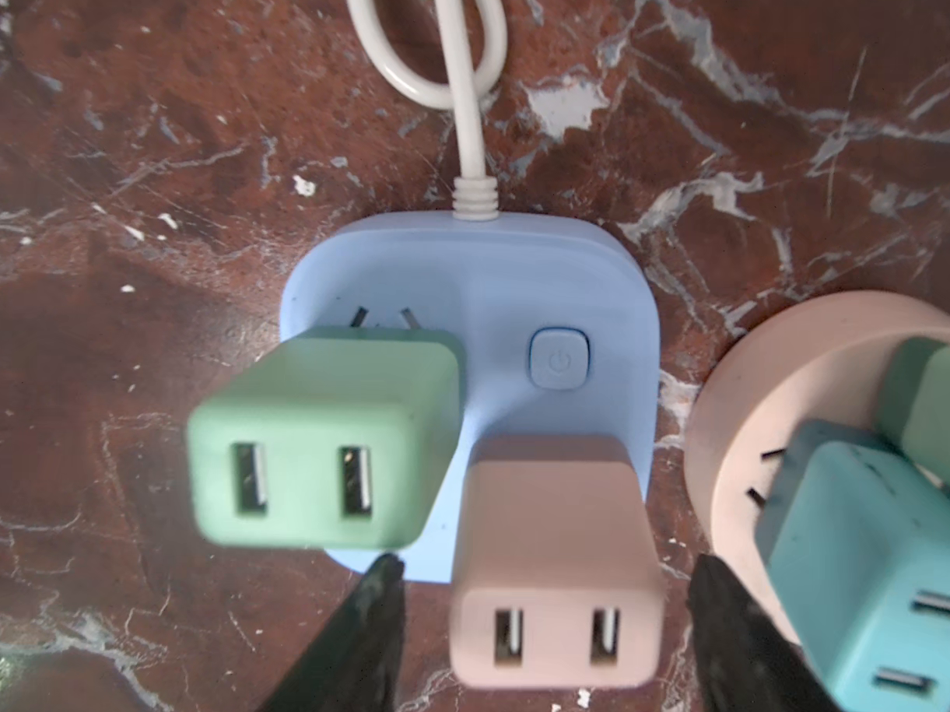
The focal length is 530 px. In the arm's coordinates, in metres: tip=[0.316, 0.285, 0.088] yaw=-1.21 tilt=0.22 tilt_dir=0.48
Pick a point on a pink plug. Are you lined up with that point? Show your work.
Pink plug: at (553, 518)
Where the gripper would land: (535, 568)
Error right in the picture ≈ 0.004 m
Error up in the picture ≈ 0.001 m
Picture right, in the arm's axes = (cos(yaw), sin(yaw)) = (cos(-1.21), sin(-1.21)) = (0.353, -0.936)
Picture up, in the arm's axes = (-sin(yaw), cos(yaw)) = (0.936, 0.353)
Move = error right · picture right + error up · picture up = 0.004 · (0.353, -0.936) + 0.001 · (0.936, 0.353) = (0.002, -0.003) m
New position = tip + move = (0.316, 0.285) + (0.002, -0.003) = (0.318, 0.282) m
Distance to move = √(0.002² + (-0.003)²) = 0.004 m
Lined up (within 0.02 m)? 0.004 < 0.02, so yes
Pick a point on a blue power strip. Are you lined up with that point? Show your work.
Blue power strip: at (508, 269)
Where the gripper would land: (535, 568)
Error right in the picture ≈ -0.008 m
Error up in the picture ≈ 0.042 m
Picture right, in the arm's axes = (cos(yaw), sin(yaw)) = (cos(-1.21), sin(-1.21)) = (0.353, -0.936)
Picture up, in the arm's axes = (-sin(yaw), cos(yaw)) = (0.936, 0.353)
Move = error right · picture right + error up · picture up = -0.008 · (0.353, -0.936) + 0.042 · (0.936, 0.353) = (0.036, 0.022) m
New position = tip + move = (0.316, 0.285) + (0.036, 0.022) = (0.352, 0.307) m
Distance to move = √(0.036² + 0.022²) = 0.042 m
Lined up (within 0.02 m)? 0.042 ≥ 0.02, so no
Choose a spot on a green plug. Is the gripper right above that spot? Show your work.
Green plug: at (324, 439)
Where the gripper would land: (535, 568)
Error right in the picture ≈ -0.035 m
Error up in the picture ≈ 0.025 m
Picture right, in the arm's axes = (cos(yaw), sin(yaw)) = (cos(-1.21), sin(-1.21)) = (0.353, -0.936)
Picture up, in the arm's axes = (-sin(yaw), cos(yaw)) = (0.936, 0.353)
Move = error right · picture right + error up · picture up = -0.035 · (0.353, -0.936) + 0.025 · (0.936, 0.353) = (0.011, 0.042) m
New position = tip + move = (0.316, 0.285) + (0.011, 0.042) = (0.327, 0.327) m
Distance to move = √(0.011² + 0.042²) = 0.043 m
Lined up (within 0.02 m)? 0.043 ≥ 0.02, so no
